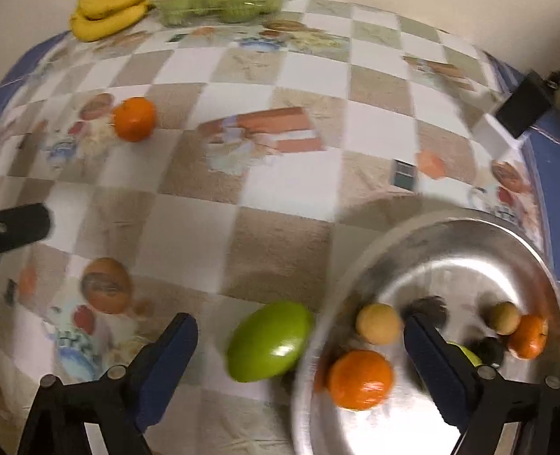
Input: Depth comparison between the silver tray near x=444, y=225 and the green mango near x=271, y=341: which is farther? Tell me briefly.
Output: The silver tray is the more distant one.
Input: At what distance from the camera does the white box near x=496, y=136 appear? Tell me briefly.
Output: It's about 0.191m away.
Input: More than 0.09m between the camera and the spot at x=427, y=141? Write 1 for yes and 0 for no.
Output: 1
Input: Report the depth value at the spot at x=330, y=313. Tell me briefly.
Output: Looks like 0.130m.
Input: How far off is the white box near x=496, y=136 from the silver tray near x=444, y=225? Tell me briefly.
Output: The distance is about 0.145m.
